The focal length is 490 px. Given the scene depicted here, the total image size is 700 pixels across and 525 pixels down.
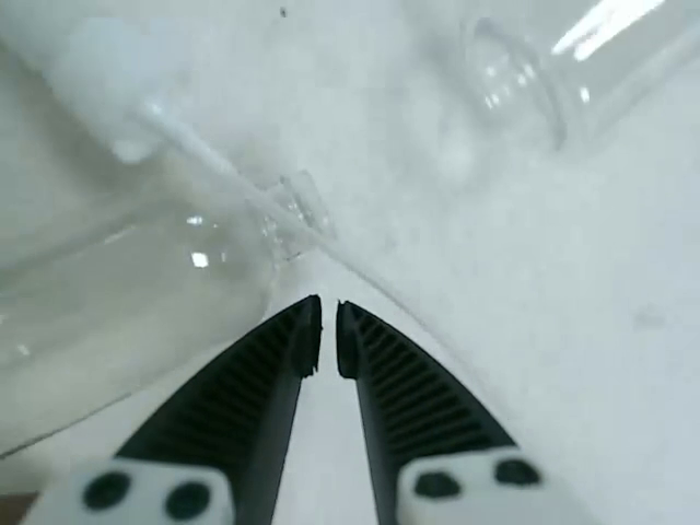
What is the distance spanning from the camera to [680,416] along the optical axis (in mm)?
178

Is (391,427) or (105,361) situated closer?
(391,427)

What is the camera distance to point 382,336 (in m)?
0.121

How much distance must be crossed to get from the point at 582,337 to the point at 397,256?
6.9 cm

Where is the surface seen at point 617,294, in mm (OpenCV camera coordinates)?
(83, 10, 159)

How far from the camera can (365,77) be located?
0.128 m

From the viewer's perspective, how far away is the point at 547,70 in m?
0.133

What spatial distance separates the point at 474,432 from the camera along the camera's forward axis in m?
0.089

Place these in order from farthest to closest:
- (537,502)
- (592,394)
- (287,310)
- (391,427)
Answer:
(592,394) > (287,310) > (391,427) > (537,502)

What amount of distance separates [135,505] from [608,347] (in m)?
0.149

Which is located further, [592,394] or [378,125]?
[592,394]

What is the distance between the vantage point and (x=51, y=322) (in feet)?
0.446

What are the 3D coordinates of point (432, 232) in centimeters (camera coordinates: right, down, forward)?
(2.1, -0.9, 14.4)

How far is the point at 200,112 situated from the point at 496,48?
3.06 inches

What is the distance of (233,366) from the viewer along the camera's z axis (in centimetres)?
10.7

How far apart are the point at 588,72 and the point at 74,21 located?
0.131 meters

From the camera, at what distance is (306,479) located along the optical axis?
16.1cm

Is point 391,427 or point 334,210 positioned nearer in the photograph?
point 391,427

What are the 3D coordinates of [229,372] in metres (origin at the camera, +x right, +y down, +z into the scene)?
(-0.028, 0.023, 0.106)

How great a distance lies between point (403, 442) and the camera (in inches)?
3.44

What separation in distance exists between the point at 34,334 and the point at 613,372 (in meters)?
0.179

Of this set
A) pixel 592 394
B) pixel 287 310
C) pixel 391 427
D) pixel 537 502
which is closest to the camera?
pixel 537 502

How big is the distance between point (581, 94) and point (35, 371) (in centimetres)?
17.2
